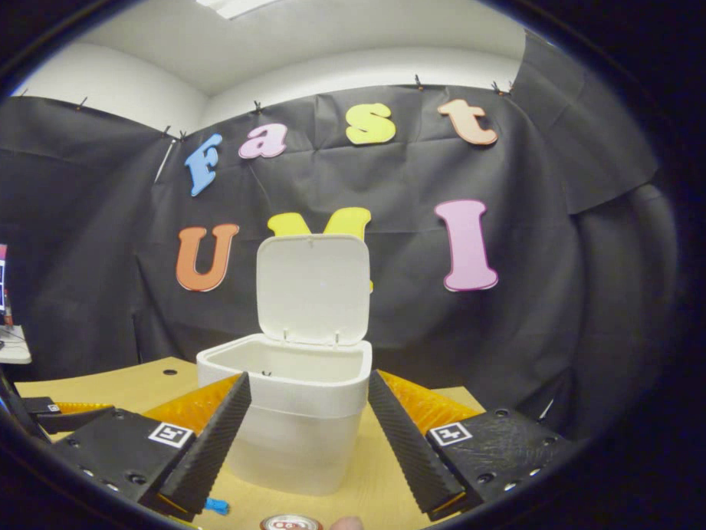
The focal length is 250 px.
lens-to-point column 146, row 313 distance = 79.7 cm.
lens-to-point column 127, row 210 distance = 76.5 cm.
lens-to-point column 220, row 116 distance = 145.1 cm.
lens-to-point column 425, row 370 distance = 65.5 cm.
